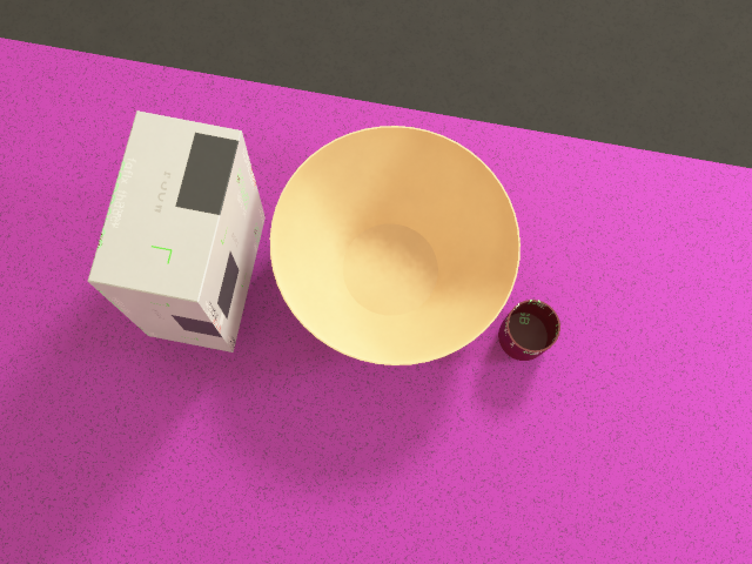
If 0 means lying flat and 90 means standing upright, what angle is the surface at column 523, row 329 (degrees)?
Approx. 0 degrees

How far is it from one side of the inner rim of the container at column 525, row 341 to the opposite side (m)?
Approx. 0.041 m

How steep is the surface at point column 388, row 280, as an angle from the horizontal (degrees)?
Approx. 0 degrees

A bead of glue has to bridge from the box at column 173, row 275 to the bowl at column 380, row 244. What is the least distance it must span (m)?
Approx. 0.020 m

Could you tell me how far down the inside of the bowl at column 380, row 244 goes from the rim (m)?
Approx. 0.081 m

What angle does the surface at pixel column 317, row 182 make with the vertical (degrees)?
Approx. 29 degrees

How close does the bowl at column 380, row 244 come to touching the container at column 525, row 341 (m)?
Approx. 0.021 m

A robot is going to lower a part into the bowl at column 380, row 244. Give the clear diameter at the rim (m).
Approx. 0.196 m

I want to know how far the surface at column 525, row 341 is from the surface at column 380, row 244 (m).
Approx. 0.153 m

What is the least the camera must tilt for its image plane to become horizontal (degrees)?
Approx. 15 degrees

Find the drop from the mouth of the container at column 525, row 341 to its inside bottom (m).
Approx. 0.041 m

